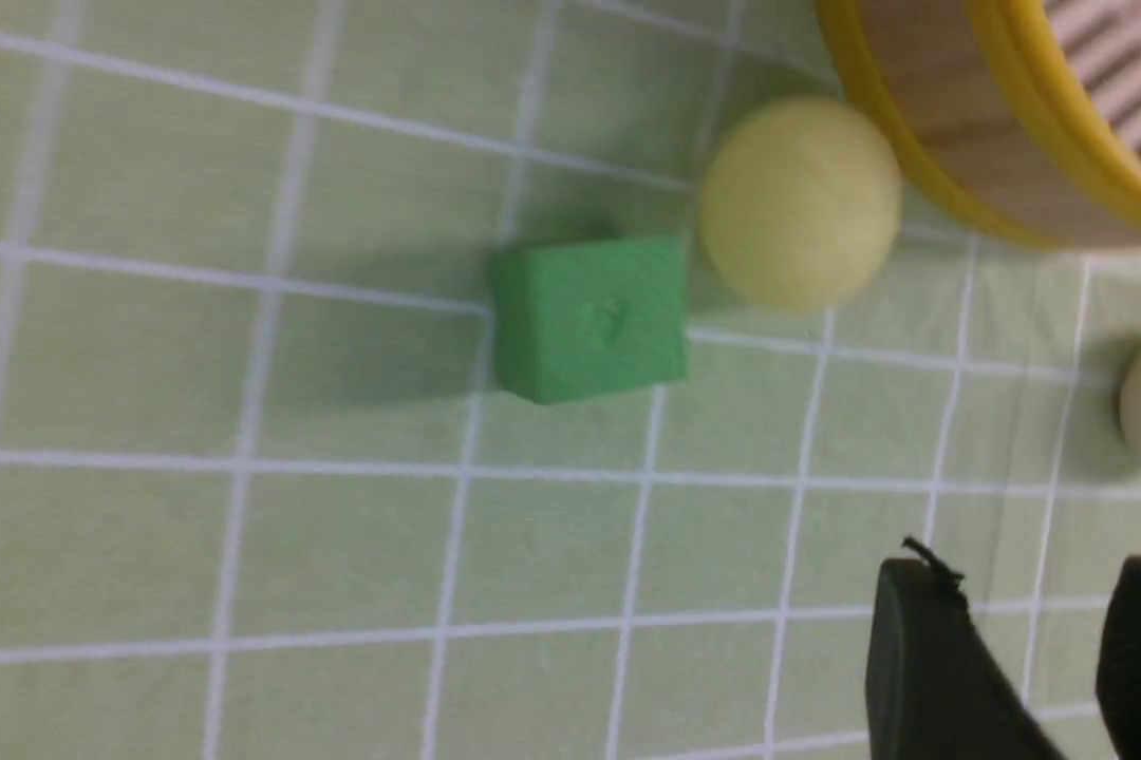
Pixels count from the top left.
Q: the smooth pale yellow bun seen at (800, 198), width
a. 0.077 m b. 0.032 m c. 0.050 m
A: c. 0.050 m
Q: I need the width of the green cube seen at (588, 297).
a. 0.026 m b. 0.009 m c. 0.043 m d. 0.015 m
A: c. 0.043 m
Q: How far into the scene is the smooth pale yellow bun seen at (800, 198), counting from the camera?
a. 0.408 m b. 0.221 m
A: b. 0.221 m
